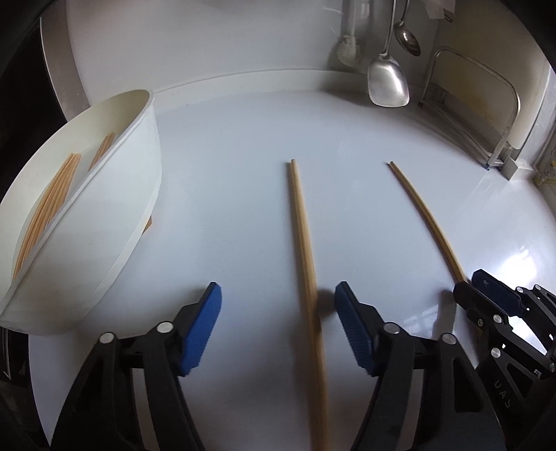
[request] Camera-to-spot at pixel (204,82) range?
[reply] 271 millimetres from the camera.
[request] From this vantage point, how far off is the spot at pixel (457,208)?
[reply] Somewhere near 165 millimetres.
[request] The spot at pixel (258,147) is how far from the camera?
[reply] Looks like 207 millimetres.
[request] Is the spot at pixel (225,229) out past 100 millimetres from the camera?
[reply] yes
[request] the depth at the spot at pixel (147,229)?
[reply] Its depth is about 152 millimetres.
[request] How much distance separates the camera from the spot at pixel (325,132)?
[reply] The spot at pixel (325,132) sits about 227 millimetres away.
[request] What is the distance between the camera and the spot at pixel (129,239)?
[reply] The depth is 120 millimetres.
[request] What's the straight distance from the spot at pixel (457,208) over to the spot at pixel (204,82)?
[reply] About 395 millimetres, straight-line.
